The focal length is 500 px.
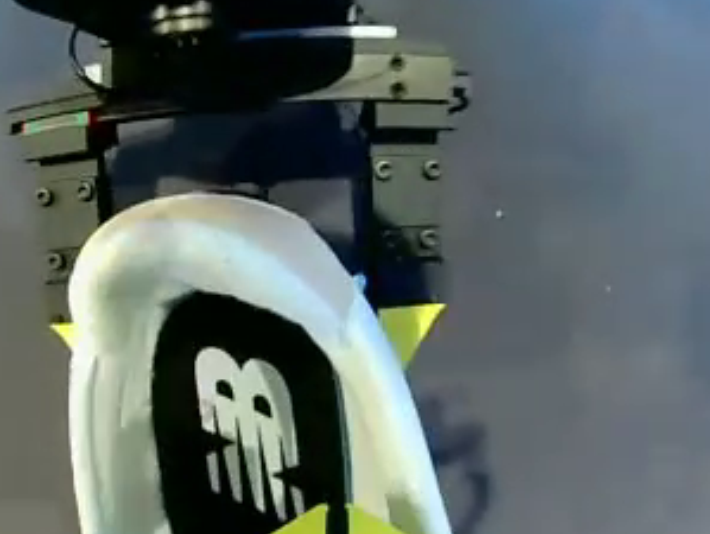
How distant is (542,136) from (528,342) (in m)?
0.097

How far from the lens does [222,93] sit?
0.409 feet

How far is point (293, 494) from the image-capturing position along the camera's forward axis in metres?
0.143

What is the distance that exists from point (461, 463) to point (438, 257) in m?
0.092

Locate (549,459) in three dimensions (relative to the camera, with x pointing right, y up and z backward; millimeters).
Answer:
(83, -79, -189)

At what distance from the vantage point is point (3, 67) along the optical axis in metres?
0.204

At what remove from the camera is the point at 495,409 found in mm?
191

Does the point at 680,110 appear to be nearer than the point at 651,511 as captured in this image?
No

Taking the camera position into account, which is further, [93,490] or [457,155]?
[457,155]

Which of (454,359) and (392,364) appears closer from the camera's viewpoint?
(392,364)

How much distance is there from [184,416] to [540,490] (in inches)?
5.75

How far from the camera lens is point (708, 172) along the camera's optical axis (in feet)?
0.753

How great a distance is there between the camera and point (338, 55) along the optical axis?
4.79 inches

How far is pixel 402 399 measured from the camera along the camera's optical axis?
0.337ft

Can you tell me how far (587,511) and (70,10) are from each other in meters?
0.246

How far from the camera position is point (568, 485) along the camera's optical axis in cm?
18.8

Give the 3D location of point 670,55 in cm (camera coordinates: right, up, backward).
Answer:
(19.3, 13.4, -24.5)

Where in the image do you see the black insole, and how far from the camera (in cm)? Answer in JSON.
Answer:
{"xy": [245, 423], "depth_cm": 14.6}
